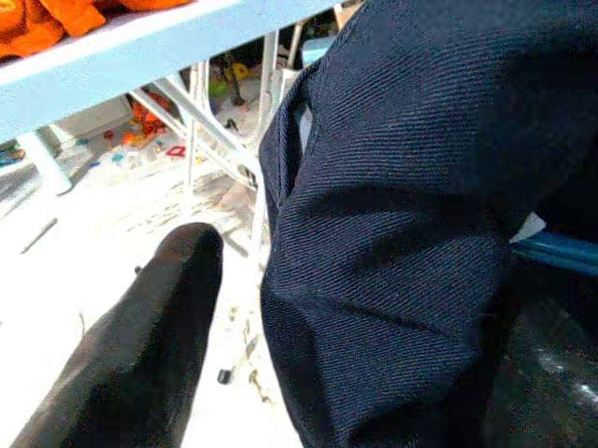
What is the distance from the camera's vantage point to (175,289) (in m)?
0.070

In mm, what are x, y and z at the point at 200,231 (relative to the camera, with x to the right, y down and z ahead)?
(-25, 2, 95)

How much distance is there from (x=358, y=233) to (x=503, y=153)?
1.08 inches

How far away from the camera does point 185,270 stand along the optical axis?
75 mm

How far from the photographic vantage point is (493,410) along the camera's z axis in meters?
0.072

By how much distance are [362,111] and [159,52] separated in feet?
1.166

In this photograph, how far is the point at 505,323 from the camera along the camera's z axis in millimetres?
71

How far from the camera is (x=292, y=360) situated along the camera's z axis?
8.5 centimetres

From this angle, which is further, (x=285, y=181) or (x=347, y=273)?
(x=285, y=181)

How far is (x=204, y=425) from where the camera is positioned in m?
0.801

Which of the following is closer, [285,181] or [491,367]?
[491,367]

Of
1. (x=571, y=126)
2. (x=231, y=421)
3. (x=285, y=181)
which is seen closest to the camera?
(x=571, y=126)

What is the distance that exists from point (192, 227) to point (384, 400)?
5.9 cm

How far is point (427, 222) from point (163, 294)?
0.049 m

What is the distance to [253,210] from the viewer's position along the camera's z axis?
112.5 cm

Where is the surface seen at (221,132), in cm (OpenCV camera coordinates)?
(-14.5, -16.1, 68.6)

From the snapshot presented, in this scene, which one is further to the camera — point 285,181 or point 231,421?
point 231,421

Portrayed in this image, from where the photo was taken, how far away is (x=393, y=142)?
64 millimetres

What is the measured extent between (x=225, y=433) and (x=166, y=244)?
2.727ft

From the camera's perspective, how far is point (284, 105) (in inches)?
3.75

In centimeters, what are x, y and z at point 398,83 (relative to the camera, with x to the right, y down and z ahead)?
(1.6, -2.4, 6.6)

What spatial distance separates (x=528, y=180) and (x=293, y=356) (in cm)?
5.8

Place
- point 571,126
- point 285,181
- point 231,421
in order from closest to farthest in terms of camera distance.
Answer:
point 571,126
point 285,181
point 231,421
